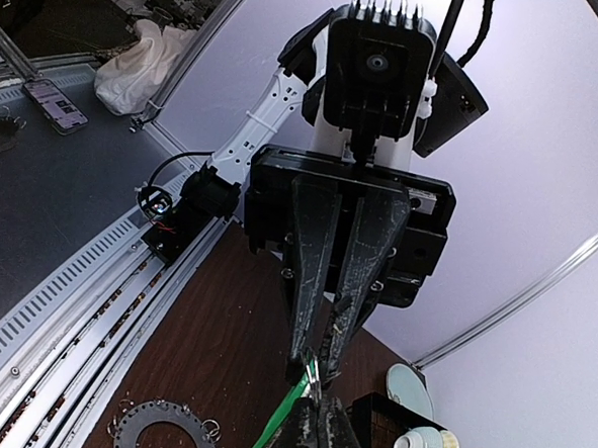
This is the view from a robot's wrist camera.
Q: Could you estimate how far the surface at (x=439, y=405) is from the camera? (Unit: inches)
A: 30.6 inches
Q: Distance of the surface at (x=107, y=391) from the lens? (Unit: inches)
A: 13.2 inches
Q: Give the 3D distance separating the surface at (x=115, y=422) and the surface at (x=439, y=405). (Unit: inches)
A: 31.2 inches
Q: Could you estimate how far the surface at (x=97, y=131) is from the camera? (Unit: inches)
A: 23.3 inches
